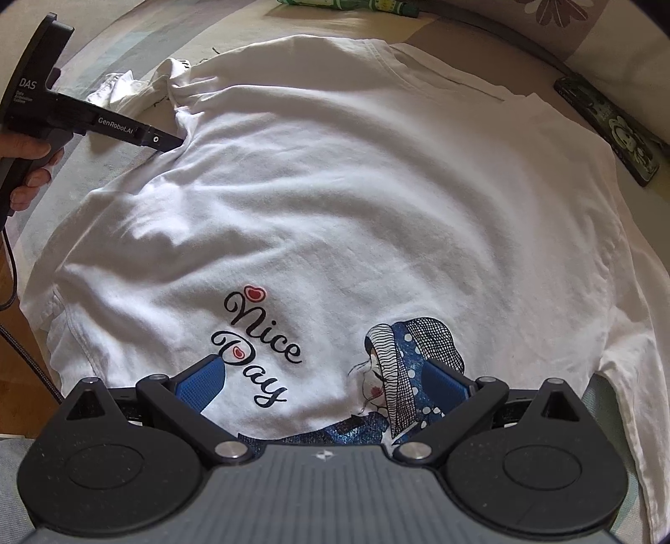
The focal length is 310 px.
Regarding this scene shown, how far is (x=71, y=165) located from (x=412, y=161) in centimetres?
45.1

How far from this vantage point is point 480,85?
24.0 centimetres

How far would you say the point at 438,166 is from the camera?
21.6cm

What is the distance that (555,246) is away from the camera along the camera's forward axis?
0.601ft

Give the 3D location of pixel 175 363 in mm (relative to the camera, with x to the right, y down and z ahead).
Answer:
(-106, 55, 200)

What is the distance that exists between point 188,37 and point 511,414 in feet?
2.079

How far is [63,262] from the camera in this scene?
0.256m

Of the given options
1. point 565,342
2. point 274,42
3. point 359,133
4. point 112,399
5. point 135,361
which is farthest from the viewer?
point 274,42

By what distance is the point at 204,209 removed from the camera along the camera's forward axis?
237 mm

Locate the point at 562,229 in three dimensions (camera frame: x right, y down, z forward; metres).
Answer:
(0.182, -0.043, 0.185)

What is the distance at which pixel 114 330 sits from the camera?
0.218m

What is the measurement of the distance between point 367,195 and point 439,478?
0.643ft

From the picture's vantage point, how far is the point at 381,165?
0.224 m

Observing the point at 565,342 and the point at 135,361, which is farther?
the point at 135,361

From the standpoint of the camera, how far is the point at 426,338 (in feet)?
0.595

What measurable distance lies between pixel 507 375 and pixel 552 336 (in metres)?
0.043

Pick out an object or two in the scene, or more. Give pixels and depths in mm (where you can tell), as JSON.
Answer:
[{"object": "cable", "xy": [13, 296]}, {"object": "white T-shirt", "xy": [356, 201], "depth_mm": 216}, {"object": "dark patterned case", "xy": [606, 125]}]

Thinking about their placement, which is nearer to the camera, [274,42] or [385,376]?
[385,376]
